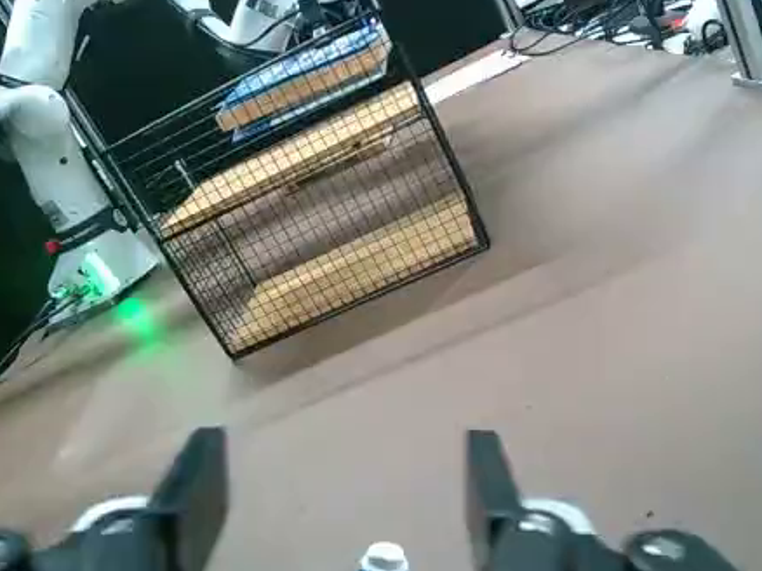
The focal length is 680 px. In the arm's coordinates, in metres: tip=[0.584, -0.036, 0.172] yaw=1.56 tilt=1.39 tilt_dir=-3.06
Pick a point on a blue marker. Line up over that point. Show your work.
Blue marker: at (383, 568)
Where the gripper would land: (414, 558)
Offset right in the picture ≈ -0.007 m
Offset up in the picture ≈ -0.002 m
Picture right, in the arm's axes = (cos(yaw), sin(yaw)) = (cos(1.56), sin(1.56)) = (0.011, 1.000)
Picture up, in the arm's axes = (-sin(yaw), cos(yaw)) = (-1.000, 0.011)
Move = offset right · picture right + offset up · picture up = -0.007 · (0.011, 1.000) + (-0.002) · (-1.000, 0.011) = (0.002, -0.007) m
Target = tip + move = (0.584, -0.036) + (0.002, -0.007) = (0.586, -0.043) m
Length of the move = √(0.002² + (-0.007)²) = 0.007 m
Lined up to begin with (within 0.02 m)? 0.007 < 0.02, so yes
